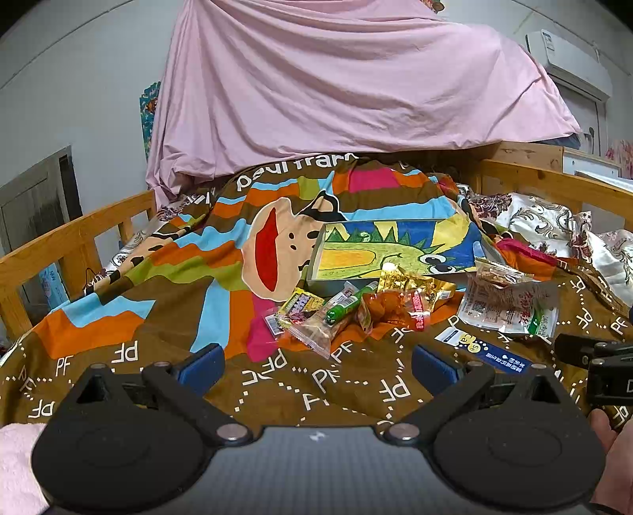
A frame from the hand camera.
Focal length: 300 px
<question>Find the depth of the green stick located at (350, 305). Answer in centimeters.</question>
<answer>38.7 cm.</answer>
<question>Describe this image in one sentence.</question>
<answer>A black gripper with two round pads and blue tips faces a bed with a brown cartoon-print cover, where several small snack-like packets and a colourful flat item with a green cartoon character are lying.</answer>
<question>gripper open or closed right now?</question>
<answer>It's open, with a wide gap between the two blue-tipped jaws.</answer>
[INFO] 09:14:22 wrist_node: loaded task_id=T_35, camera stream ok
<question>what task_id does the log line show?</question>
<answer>T_35</answer>
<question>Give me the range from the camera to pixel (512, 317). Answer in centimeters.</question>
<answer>33.9 cm.</answer>
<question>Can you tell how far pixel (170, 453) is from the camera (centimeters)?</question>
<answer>4.7 cm.</answer>
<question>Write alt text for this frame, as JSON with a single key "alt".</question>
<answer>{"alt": "Gripper view of a wooden bed with a colourful cartoon blanket and assorted small packets on top"}</answer>
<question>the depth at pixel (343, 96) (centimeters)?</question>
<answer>81.8 cm.</answer>
